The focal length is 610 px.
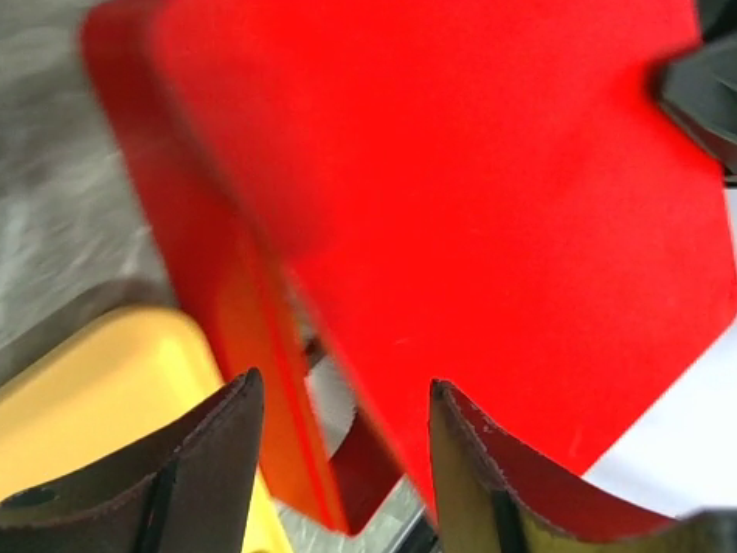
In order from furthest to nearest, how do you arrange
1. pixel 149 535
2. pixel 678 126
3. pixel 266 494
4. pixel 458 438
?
pixel 266 494
pixel 678 126
pixel 458 438
pixel 149 535

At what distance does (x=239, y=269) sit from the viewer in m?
0.195

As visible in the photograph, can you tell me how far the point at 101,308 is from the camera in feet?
0.722

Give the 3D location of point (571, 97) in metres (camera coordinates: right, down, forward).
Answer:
(0.072, -0.063, 0.219)

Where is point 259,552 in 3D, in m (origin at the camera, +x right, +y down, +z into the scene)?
(-0.063, 0.159, 0.339)

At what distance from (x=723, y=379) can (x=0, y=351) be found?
714 millimetres

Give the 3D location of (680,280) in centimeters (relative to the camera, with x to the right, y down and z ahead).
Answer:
(14.1, 0.2, 27.4)

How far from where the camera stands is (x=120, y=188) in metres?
0.215

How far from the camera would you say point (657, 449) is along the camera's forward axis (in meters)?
0.775

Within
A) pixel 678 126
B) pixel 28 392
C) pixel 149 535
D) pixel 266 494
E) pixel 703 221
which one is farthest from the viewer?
pixel 266 494

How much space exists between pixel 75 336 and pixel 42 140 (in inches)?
2.64

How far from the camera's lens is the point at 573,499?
7.4 cm

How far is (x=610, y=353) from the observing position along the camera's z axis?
0.833 feet

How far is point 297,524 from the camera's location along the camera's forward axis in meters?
0.373

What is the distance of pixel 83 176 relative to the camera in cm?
20.2

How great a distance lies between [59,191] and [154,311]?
5.4 centimetres

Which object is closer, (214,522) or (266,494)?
(214,522)

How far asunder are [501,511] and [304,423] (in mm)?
173

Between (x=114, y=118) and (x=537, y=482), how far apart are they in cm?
17.6

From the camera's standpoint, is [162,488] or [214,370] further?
[214,370]

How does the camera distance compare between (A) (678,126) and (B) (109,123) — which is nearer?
(B) (109,123)

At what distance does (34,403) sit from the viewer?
7.91 inches
